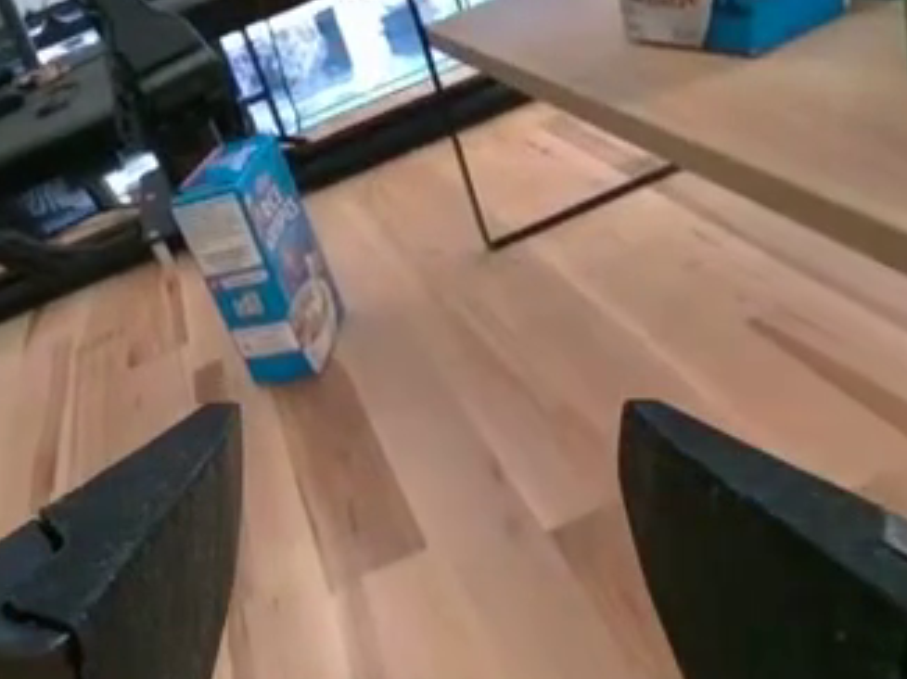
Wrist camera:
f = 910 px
Operator: Depth estimate for the blue cereal box @ 237,207, please.
Robot: About 18.4 inches
Operator: Need to know how long the blue cereal box @ 237,207 is before moving on.
Robot: About 5.3 inches
